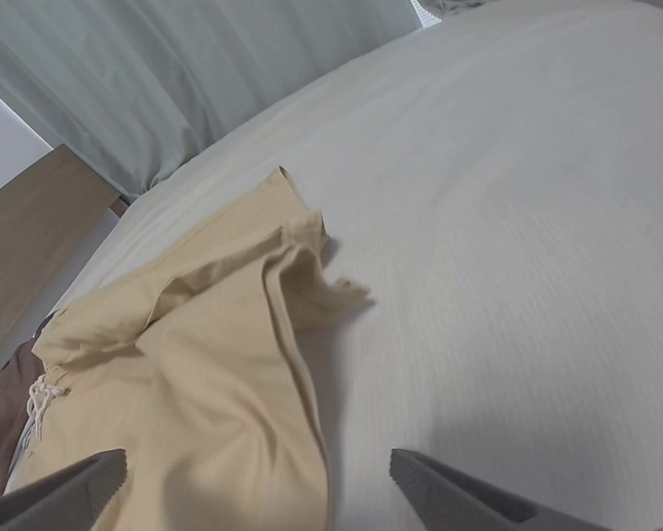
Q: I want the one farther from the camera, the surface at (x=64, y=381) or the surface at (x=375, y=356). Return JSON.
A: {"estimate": "surface at (x=64, y=381)"}
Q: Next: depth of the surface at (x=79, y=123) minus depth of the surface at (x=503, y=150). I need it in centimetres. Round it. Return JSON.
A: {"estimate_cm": 73}
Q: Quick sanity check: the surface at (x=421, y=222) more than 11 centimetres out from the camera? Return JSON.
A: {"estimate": true}
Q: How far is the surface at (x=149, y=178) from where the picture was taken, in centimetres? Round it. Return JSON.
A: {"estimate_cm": 116}
